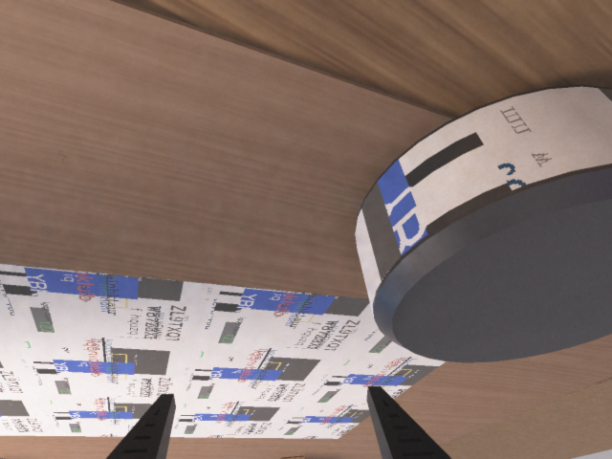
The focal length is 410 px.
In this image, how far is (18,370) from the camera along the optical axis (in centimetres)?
19.1

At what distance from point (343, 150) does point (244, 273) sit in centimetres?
6.2

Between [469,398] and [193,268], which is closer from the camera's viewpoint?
[193,268]

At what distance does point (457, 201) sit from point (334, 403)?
216mm

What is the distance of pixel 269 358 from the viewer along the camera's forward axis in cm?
20.7

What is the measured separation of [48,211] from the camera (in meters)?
0.114

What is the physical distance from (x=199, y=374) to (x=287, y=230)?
0.402ft

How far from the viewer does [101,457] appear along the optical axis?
0.330 meters

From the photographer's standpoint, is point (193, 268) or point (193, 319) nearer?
point (193, 268)

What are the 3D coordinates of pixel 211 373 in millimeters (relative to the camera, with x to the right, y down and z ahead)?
(-50, 76, 215)

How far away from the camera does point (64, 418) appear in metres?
0.249

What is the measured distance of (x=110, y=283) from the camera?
0.473 feet

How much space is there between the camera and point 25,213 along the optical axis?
0.114m

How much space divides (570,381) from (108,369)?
27.7 centimetres

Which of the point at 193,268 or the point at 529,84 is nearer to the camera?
the point at 529,84

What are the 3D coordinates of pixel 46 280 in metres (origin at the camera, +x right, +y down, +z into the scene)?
(-0.092, 0.018, 0.139)

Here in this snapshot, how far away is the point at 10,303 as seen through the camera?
14.7 cm

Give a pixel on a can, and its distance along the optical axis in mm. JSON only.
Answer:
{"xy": [524, 227], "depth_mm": 86}
